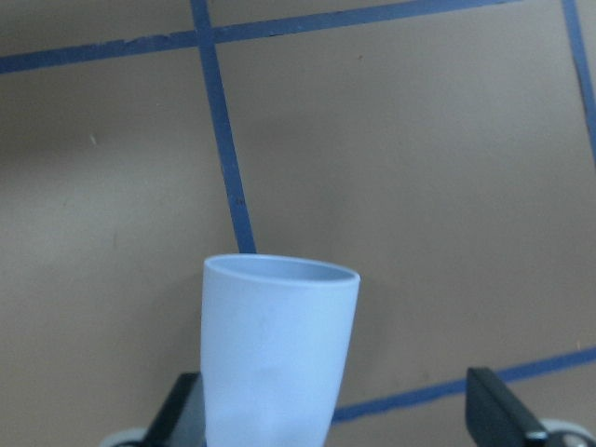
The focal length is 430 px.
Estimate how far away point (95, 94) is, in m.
0.253
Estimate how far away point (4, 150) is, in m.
0.246
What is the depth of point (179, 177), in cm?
25.6
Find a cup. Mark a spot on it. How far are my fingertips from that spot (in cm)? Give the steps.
Where the fingertips would meet: at (332, 380), depth ~ 16.0 cm
Cup: at (277, 314), depth ~ 18.3 cm
Ahead = object depth - fingertip depth = 18.3 - 16.0 = 2.3 cm
Right of the fingertips ~ -2.1 cm
Down from the fingertips ~ -2.0 cm
Straight-line distance = sqrt(ahead**2 + right**2 + down**2) = sqrt(2.3**2 + (-2.1)**2 + (-2.0)**2) = 3.7 cm
